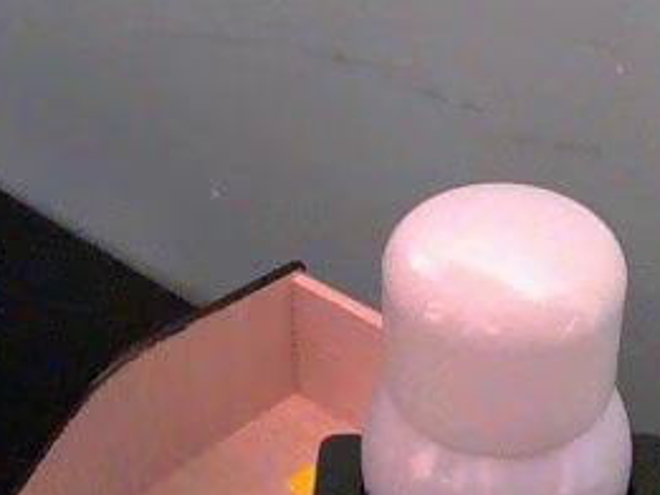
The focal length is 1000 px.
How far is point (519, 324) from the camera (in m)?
0.124
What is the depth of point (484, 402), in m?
0.128
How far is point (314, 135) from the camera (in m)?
0.476
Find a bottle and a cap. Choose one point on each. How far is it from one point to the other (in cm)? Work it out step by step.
Bottle: pixel (494, 430), depth ≈ 13.0 cm
Cap: pixel (507, 274), depth ≈ 12.7 cm
Difference across the image ≈ 2.1 cm
Depth difference = 13.0 - 12.7 = 0.3 cm
Total distance = √(difference across the image² + depth difference²) = √(2.1² + 0.3²) = 2.1 cm
